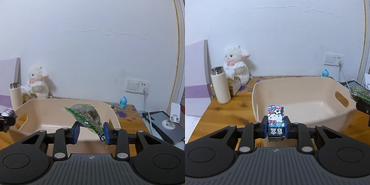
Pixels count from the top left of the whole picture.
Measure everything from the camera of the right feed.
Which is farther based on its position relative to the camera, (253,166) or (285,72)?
(285,72)

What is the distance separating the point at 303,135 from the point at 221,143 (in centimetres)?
6.2

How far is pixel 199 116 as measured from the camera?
0.64m

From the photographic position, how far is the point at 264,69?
25.81 inches

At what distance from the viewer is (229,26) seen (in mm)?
489

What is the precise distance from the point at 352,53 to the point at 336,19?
0.955ft

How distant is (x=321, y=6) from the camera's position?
45.1cm

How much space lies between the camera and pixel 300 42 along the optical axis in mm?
580

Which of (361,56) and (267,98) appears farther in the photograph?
(361,56)

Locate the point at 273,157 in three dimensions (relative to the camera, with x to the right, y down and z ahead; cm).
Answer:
(-0.2, 3.7, 5.3)

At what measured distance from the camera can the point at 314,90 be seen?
394mm

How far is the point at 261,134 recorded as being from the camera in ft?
0.32

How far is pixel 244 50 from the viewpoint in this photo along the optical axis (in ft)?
1.69

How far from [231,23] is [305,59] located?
0.51 metres

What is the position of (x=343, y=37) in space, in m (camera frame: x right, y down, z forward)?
(0.466, -0.380, 0.562)

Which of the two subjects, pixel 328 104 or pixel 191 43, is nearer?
pixel 328 104

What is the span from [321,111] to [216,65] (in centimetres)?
66.7
